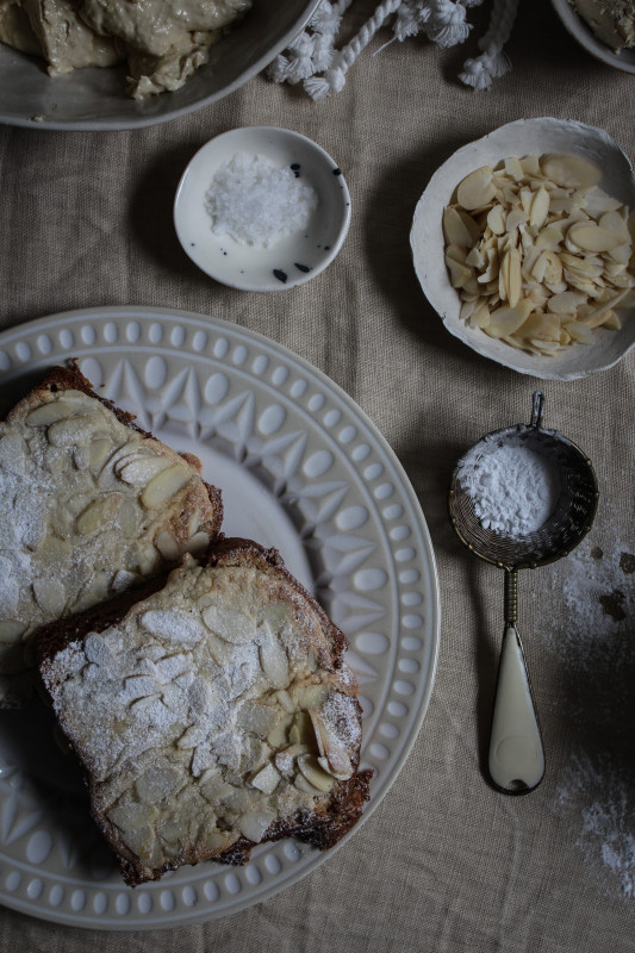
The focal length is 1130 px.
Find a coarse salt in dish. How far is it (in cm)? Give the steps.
Position in the image: (259, 200)
Endpoints: (205, 195), (316, 206)
Span in the image = √((316 − 205)² + (206 − 195)²) = 112 px
True span ≈ 4.9 cm
Distance = focal length × true span / span in the image = 1130 × 4.9 / 112 = 49.4 cm
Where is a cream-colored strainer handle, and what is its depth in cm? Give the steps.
Position in the image: (515, 723)
Endpoints: (510, 622), (517, 792)
Span in the image = √((517 − 510)² + (792 − 622)²) = 170 px
True span ≈ 7.4 cm
Distance = focal length × true span / span in the image = 1130 × 7.4 / 170 = 49.2 cm
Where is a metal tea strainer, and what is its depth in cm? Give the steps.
Position in the image: (520, 555)
Endpoints: (509, 791), (537, 391)
Span in the image = √((537 − 509)² + (791 − 391)²) = 401 px
True span ≈ 17.4 cm
Distance = focal length × true span / span in the image = 1130 × 17.4 / 401 = 49.0 cm
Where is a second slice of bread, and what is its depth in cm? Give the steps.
Position in the image: (210, 714)
Endpoints: (107, 606), (334, 842)
Span in the image = √((334 − 107)² + (842 − 606)²) = 327 px
True span ≈ 12.8 cm
Distance = focal length × true span / span in the image = 1130 × 12.8 / 327 = 44.2 cm
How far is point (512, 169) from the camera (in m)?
0.496
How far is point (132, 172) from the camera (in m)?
0.508
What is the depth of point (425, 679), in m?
0.484
